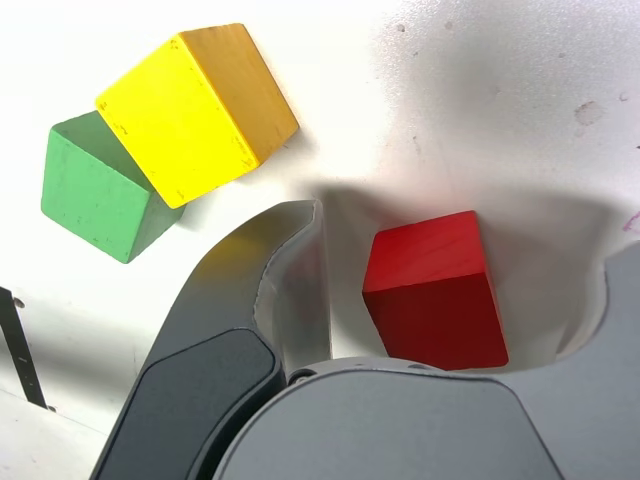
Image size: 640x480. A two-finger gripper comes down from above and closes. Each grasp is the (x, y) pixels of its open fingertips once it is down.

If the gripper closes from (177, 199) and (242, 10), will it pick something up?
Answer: No

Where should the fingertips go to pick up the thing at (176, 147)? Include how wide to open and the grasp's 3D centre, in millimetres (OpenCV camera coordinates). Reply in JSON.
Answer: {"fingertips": [[113, 57], [332, 144]], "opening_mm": 86, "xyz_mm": [-34, -50, 139]}

